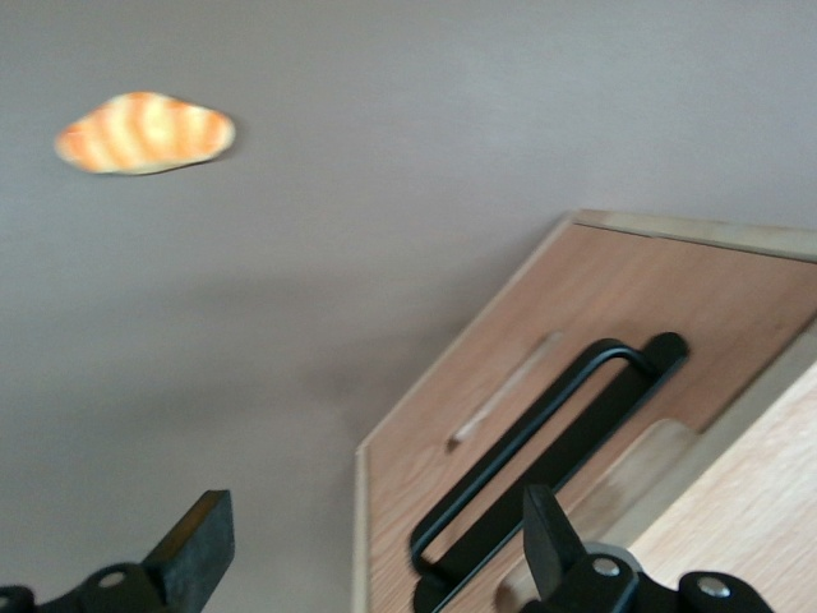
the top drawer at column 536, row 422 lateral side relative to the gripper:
Right.
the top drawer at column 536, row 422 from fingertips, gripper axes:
Right by 0.078 m, down by 0.020 m, forward by 0.093 m.
